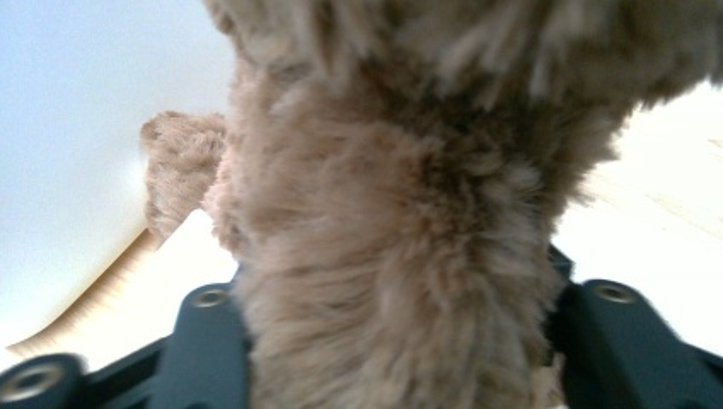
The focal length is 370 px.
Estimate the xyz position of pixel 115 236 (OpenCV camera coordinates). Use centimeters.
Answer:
(-12.7, 1.7, 19.0)

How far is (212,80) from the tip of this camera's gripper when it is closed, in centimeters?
15.1

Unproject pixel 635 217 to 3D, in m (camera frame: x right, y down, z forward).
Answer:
(0.146, 0.007, 0.195)

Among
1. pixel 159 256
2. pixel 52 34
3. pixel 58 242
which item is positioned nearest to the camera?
pixel 52 34

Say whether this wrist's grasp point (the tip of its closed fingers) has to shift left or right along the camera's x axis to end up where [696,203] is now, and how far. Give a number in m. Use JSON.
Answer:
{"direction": "right", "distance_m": 0.170}

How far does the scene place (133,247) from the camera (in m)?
0.21

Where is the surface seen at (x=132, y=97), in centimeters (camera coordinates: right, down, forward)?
(-10.6, -4.9, 17.1)

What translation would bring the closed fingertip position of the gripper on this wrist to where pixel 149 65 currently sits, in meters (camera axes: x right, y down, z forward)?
(-0.108, -0.071, 0.060)

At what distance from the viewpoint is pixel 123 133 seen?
0.17 metres

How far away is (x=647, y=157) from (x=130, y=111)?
280 mm

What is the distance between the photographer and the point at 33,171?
14.7 cm

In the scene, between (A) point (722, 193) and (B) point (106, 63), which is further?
(A) point (722, 193)

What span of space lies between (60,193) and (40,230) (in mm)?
18

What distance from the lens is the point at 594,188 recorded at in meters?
0.21

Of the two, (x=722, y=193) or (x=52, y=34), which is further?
(x=722, y=193)

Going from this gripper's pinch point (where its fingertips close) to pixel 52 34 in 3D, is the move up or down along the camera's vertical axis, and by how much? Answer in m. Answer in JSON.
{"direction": "up", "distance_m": 0.069}

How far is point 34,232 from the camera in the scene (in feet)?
0.51

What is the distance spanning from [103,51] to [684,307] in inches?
10.97

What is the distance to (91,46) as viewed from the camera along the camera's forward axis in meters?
0.15

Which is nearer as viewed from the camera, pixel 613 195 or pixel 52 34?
pixel 52 34

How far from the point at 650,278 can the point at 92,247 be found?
0.27 m

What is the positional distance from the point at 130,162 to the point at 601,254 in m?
0.24

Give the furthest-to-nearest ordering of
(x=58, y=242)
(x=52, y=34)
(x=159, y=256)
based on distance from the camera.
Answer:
1. (x=159, y=256)
2. (x=58, y=242)
3. (x=52, y=34)

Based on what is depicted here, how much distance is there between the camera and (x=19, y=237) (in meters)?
0.15

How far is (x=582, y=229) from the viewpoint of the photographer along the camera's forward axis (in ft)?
0.64

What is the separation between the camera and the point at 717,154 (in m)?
0.21

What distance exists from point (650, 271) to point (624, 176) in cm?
5.8
